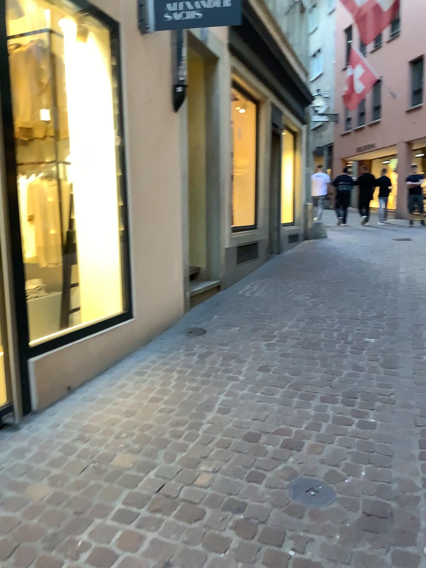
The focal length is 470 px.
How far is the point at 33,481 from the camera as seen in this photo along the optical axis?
205cm

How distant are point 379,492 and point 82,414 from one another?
1.61m

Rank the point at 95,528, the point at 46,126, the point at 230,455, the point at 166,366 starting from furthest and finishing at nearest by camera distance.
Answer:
the point at 46,126, the point at 166,366, the point at 230,455, the point at 95,528

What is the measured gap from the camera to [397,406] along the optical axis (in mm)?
2697

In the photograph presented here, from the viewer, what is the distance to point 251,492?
6.45 ft

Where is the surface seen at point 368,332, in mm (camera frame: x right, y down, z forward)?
(1332, 470, 4031)

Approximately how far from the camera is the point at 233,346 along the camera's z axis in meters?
3.88

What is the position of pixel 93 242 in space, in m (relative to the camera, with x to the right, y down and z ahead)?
(-0.94, -0.28, 3.74)

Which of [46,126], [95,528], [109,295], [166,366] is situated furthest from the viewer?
[46,126]

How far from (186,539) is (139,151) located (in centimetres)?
305

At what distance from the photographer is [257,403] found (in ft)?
9.13

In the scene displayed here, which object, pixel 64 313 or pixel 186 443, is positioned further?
pixel 64 313

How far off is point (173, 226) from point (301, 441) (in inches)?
105

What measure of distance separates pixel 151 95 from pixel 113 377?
7.85ft

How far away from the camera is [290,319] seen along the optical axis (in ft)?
14.9

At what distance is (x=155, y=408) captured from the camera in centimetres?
277

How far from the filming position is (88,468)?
215 centimetres

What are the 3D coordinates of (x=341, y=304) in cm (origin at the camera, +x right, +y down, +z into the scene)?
(137, 28, 499)

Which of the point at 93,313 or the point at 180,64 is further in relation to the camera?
the point at 180,64

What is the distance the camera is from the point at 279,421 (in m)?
2.56

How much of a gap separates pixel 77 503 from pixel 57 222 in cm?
289

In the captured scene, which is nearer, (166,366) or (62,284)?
(166,366)

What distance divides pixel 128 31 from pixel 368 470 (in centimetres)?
355
